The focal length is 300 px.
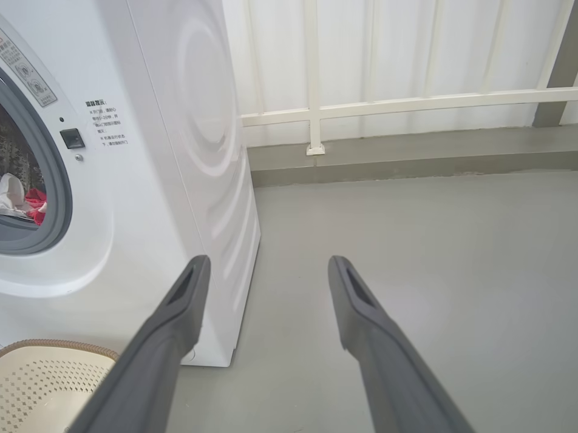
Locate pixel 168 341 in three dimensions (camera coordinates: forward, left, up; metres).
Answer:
(0.068, 0.029, -0.030)

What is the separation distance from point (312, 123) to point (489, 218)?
69.4 cm

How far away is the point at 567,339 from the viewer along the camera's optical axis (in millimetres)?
578

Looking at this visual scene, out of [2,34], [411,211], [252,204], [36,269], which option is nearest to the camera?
[2,34]

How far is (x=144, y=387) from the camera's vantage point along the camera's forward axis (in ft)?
0.182

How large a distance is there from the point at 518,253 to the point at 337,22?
94.1 centimetres

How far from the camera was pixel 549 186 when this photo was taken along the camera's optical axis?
1.051 m

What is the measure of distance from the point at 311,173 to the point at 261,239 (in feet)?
1.301

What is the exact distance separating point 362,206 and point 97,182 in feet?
2.796

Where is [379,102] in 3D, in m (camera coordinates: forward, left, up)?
(1.222, -0.344, 0.436)

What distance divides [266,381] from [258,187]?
2.756 ft

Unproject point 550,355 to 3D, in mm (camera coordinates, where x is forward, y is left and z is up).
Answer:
(555, -480, -254)

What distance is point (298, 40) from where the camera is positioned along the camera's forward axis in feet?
3.780

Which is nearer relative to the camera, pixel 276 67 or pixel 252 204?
pixel 252 204

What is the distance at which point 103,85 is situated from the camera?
0.278 m

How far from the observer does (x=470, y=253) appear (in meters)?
0.809

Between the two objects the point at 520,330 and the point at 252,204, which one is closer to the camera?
the point at 520,330

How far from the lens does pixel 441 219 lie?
94.8 cm

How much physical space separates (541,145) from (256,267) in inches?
44.36

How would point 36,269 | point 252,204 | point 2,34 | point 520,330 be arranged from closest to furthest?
point 2,34, point 36,269, point 520,330, point 252,204

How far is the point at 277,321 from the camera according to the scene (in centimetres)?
66.4

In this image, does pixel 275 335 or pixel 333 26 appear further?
pixel 333 26

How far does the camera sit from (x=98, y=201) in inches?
14.52
